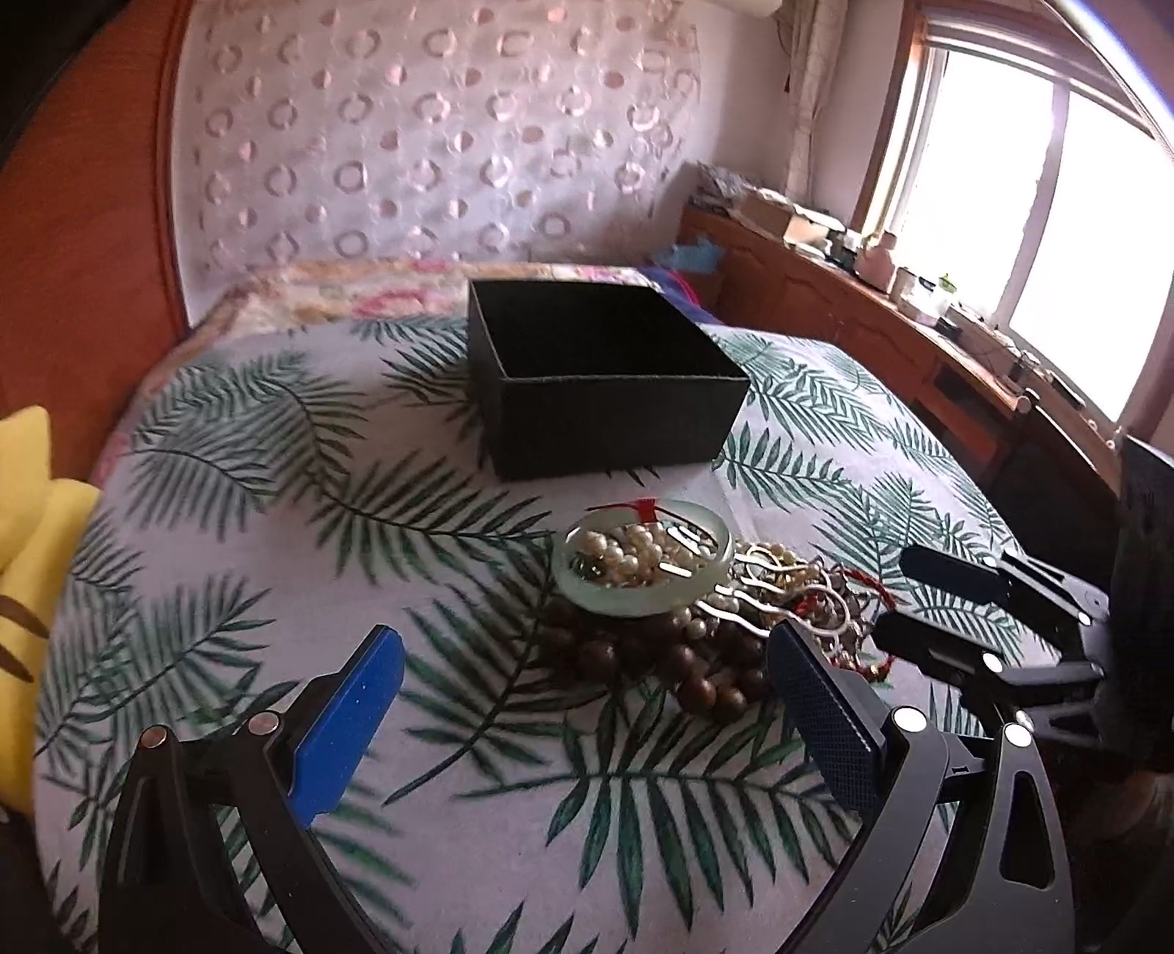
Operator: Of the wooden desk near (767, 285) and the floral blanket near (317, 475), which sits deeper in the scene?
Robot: The wooden desk.
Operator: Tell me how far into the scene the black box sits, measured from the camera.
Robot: About 18 cm.
